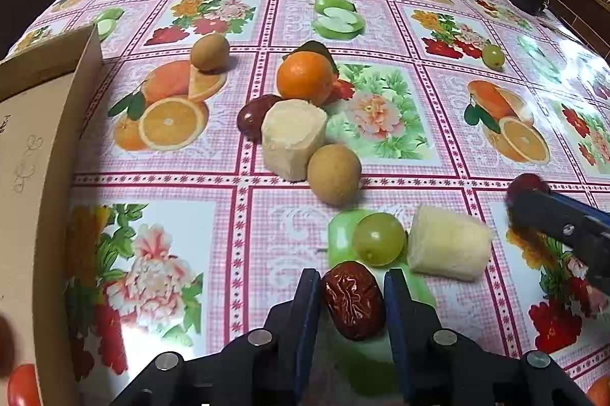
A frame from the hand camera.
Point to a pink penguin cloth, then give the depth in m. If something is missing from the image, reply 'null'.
null
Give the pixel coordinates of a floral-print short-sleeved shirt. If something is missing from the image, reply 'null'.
null
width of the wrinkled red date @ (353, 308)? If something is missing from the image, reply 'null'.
Approximately 0.022 m
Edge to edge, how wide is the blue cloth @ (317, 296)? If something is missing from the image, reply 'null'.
null
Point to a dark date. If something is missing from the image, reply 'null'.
(252, 117)
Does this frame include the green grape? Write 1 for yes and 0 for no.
1
